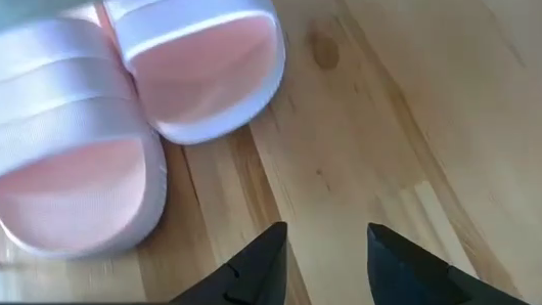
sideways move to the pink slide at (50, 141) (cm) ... left 13.1
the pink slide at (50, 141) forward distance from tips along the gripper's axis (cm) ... 5.7
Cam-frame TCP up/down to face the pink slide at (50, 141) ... up
